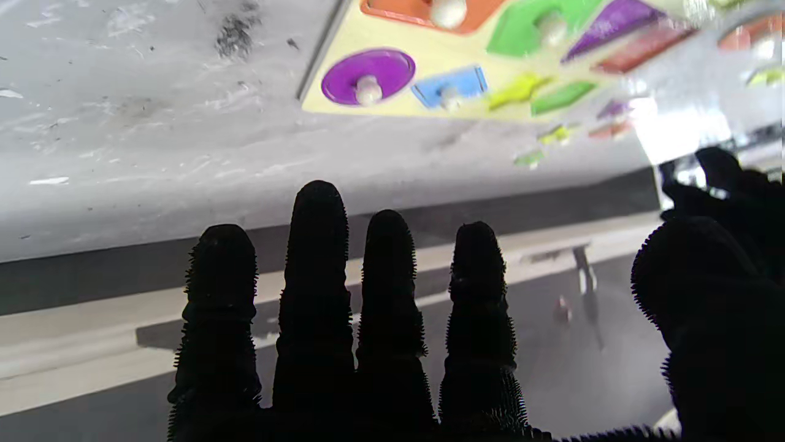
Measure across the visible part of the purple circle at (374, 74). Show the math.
Actual size ≈ 5.0 cm
Opposite edges: (322, 88), (414, 65)
Size in pixels = √((414 - 322)² + (88 - 65)²) = 95 px
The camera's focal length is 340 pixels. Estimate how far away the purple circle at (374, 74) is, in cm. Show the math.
Distance from the camera = focal length × actual size / size in pixels = 340 × 5.0 / 95 = 17.9 cm
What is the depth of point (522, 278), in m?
0.715
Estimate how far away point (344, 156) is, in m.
0.289
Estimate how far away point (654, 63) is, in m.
0.245
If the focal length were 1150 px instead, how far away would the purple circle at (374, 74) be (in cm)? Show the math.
Distance from the camera = focal length × actual size / size in pixels = 1150 × 5.0 / 95 = 60.5 cm
